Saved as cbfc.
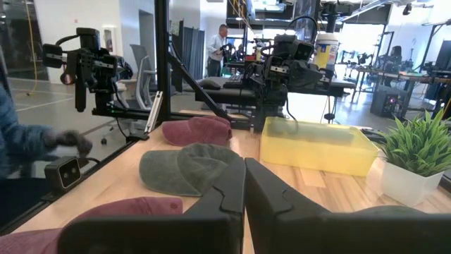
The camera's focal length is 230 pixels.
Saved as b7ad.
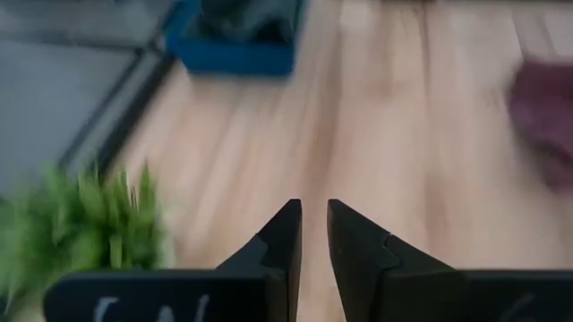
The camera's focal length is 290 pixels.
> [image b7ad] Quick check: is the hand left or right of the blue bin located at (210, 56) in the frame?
right
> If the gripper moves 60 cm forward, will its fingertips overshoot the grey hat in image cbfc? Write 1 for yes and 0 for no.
1
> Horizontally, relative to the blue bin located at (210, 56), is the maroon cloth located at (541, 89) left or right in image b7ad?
right
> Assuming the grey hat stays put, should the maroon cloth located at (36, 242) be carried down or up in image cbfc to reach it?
up
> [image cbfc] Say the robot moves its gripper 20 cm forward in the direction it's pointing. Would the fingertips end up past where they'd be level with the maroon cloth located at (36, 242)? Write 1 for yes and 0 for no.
1
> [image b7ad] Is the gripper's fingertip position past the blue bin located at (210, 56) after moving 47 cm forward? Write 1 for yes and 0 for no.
1
